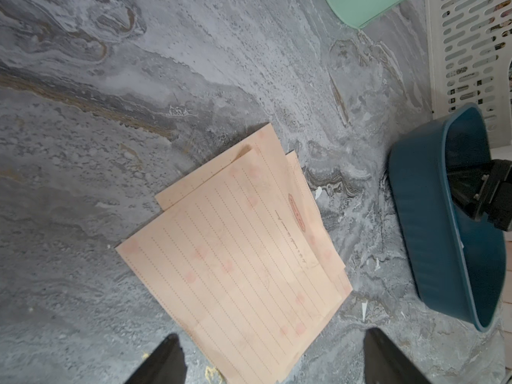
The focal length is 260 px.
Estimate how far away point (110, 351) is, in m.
0.136
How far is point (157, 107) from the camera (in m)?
0.156
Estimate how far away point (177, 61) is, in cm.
16.5
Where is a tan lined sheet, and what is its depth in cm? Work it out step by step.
Location: (223, 259)
Opposite edges: (185, 330), (302, 234)
Apparent size = √((302 − 185)² + (330 − 234)²) = 151 px
Actual size ≈ 10.8 cm
Depth = focal length × actual size ÷ apparent size = 260 × 10.8 ÷ 151 = 18.6 cm
